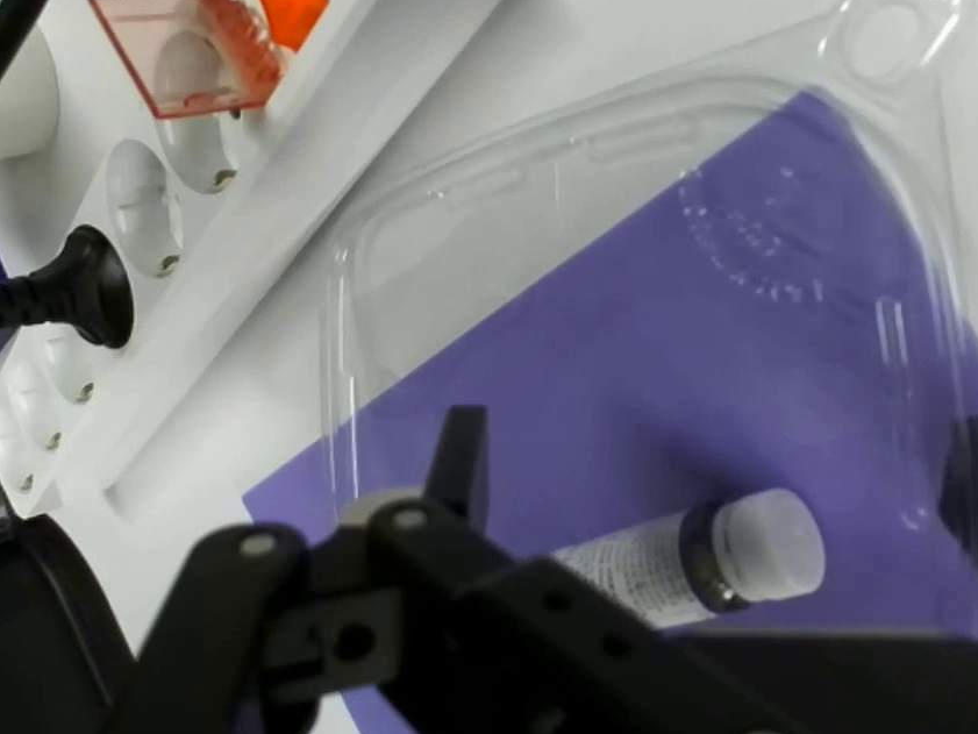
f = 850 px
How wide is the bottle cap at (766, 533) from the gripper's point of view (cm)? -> About 2.3 cm.
